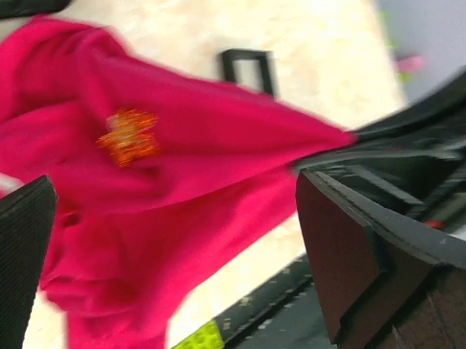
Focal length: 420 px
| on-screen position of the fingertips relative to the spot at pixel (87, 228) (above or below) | above |
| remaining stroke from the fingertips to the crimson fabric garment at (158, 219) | 7 cm |
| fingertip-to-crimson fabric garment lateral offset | 2 cm to the left |
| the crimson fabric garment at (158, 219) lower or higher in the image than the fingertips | lower |
